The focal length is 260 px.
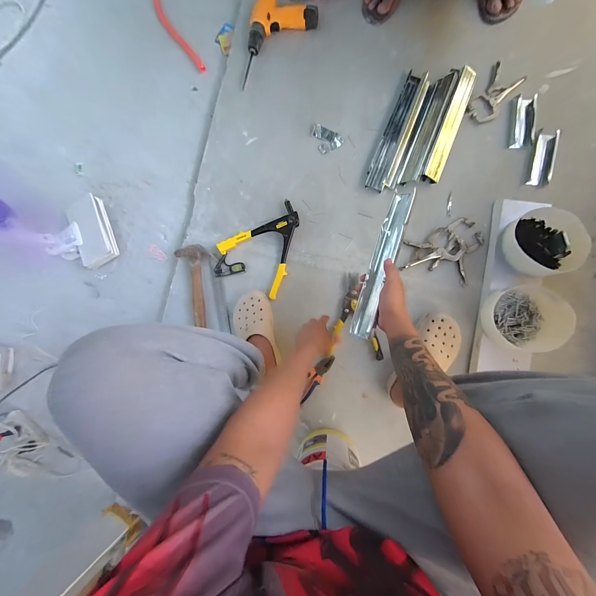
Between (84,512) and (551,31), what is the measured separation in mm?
2031

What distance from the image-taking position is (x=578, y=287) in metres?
0.623

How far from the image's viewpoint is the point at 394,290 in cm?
47.1

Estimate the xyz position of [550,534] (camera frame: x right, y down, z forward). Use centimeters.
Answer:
(21.3, 20.0, 22.1)

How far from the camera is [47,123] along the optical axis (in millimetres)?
881

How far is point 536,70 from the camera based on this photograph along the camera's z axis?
69.2 cm

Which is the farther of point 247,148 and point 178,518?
point 247,148

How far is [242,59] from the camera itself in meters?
0.809

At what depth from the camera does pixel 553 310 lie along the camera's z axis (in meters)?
0.592

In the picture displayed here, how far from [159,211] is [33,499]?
101.9cm

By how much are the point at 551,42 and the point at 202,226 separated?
1.057 metres

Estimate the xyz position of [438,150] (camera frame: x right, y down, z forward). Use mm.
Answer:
(373, -391, 693)

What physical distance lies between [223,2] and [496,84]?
0.919 metres

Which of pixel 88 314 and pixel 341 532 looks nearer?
pixel 341 532

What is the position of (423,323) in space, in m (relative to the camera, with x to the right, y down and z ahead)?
(0.313, 0.063, 0.653)

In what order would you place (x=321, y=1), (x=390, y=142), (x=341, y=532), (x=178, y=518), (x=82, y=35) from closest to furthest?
(x=178, y=518), (x=341, y=532), (x=390, y=142), (x=321, y=1), (x=82, y=35)

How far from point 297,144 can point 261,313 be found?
0.513 meters

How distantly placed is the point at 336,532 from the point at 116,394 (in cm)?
27.7

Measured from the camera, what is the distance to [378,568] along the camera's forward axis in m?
0.243

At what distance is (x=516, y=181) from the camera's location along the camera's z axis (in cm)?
69.0

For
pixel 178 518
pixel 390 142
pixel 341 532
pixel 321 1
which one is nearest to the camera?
pixel 178 518

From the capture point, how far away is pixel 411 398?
35.3cm

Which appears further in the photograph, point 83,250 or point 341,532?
point 83,250
